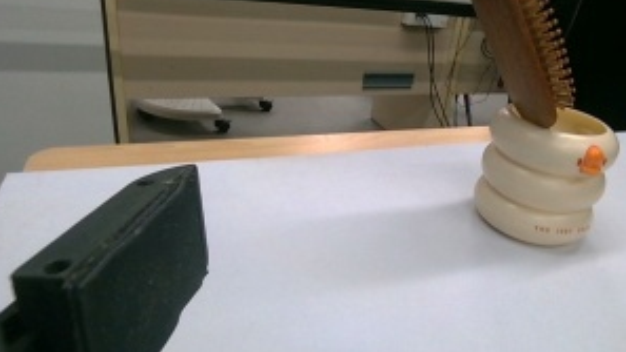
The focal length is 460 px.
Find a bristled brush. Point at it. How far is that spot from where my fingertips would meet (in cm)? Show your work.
Where the fingertips would meet: pixel (408, 184), depth ≈ 11.4 cm
Bristled brush: pixel (515, 15), depth ≈ 30.2 cm
Ahead = object depth − fingertip depth = 30.2 − 11.4 = 18.8 cm
Right of the fingertips ≈ 8.7 cm
Down from the fingertips ≈ -9.9 cm
Distance = √(ahead² + right² + down²) = √(18.8² + 8.7² + (-9.9)²) = 23.0 cm
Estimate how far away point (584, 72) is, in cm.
155.3
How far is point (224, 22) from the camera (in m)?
1.374
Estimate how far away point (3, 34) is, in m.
1.144
